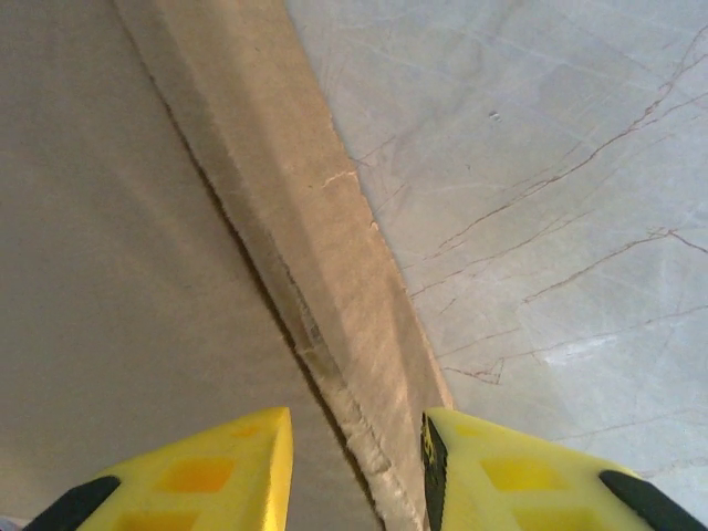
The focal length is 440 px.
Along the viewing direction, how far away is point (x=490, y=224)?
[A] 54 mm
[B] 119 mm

[B]

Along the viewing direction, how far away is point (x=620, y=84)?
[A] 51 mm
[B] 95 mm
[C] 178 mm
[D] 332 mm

[B]

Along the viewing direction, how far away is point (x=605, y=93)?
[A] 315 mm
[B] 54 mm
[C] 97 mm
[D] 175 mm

[C]

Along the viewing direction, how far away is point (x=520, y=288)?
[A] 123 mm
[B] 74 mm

[A]

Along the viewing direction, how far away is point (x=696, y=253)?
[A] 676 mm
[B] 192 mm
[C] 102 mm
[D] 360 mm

[C]

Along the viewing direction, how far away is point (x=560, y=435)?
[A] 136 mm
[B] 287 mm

[A]

